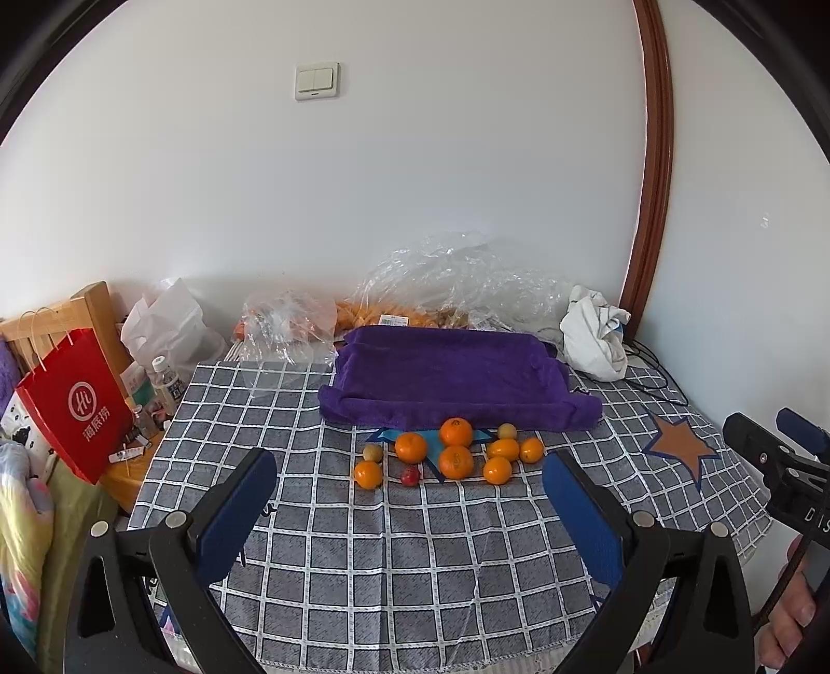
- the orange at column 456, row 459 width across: 4.0 cm.
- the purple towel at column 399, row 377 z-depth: 50.9 cm.
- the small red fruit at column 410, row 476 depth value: 34.1 cm.
